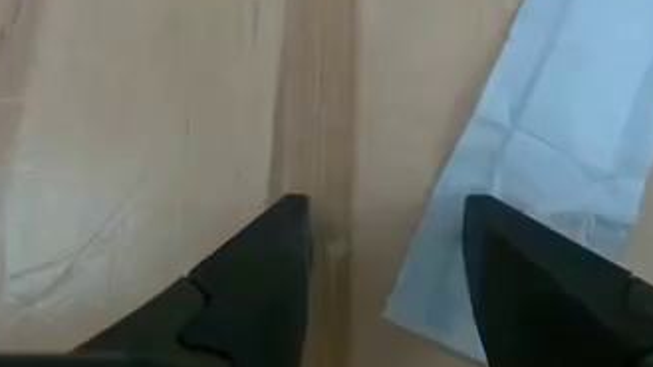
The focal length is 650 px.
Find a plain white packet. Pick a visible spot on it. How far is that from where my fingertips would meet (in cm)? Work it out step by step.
Where the fingertips would meet: pixel (391, 230), depth ≈ 11.0 cm
Plain white packet: pixel (558, 147), depth ≈ 11.7 cm
Ahead = object depth - fingertip depth = 11.7 - 11.0 = 0.7 cm
Right of the fingertips ≈ 3.1 cm
Down from the fingertips ≈ -1.4 cm
Distance = √(ahead² + right² + down²) = √(0.7² + 3.1² + (-1.4)²) = 3.5 cm
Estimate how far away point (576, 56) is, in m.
0.12
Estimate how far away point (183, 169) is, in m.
0.11
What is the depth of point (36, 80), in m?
0.11
